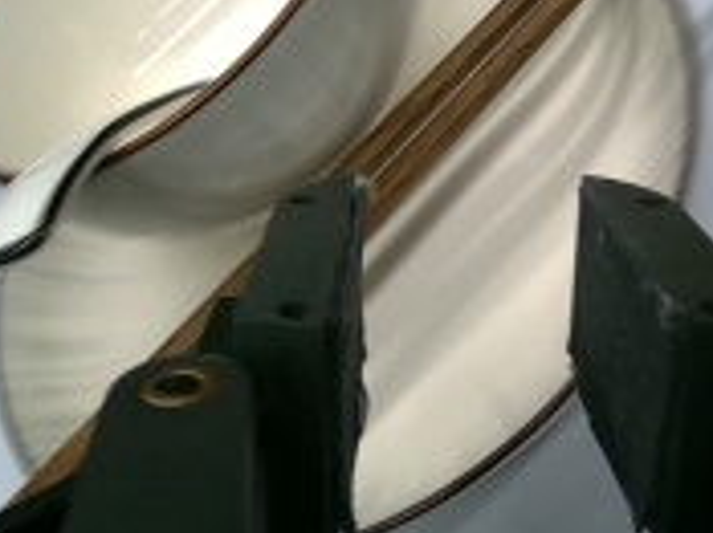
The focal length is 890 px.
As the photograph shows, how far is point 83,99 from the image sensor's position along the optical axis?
0.226 m

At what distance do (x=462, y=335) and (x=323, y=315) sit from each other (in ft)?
0.368

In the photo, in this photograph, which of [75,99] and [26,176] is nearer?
[26,176]

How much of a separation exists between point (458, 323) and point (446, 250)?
1.9 cm

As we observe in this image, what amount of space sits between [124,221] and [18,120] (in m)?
0.045

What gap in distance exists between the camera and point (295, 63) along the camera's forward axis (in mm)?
162

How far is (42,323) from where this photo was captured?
23.3 centimetres

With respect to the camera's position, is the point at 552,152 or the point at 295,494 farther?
the point at 552,152

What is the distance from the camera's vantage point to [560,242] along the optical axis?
0.603 feet

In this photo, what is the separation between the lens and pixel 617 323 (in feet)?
0.286

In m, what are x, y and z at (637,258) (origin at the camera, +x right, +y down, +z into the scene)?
(0.027, -0.001, 0.083)

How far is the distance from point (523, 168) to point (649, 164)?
3.2cm

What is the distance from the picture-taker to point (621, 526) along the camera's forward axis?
0.517ft

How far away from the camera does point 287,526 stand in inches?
3.21

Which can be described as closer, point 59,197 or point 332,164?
point 59,197

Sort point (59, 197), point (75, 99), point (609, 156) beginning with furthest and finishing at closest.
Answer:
point (75, 99)
point (609, 156)
point (59, 197)

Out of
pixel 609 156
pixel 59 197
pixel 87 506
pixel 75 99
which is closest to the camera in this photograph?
pixel 87 506

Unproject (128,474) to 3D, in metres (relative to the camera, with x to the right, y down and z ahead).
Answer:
(-0.016, 0.015, 0.065)

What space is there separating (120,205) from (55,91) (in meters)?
0.061

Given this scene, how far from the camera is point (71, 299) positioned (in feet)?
0.787

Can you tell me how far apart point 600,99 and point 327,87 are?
6.3 centimetres

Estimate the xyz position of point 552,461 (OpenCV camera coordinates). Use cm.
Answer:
(3.8, 3.8, 16.9)

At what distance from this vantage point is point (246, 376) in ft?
0.247
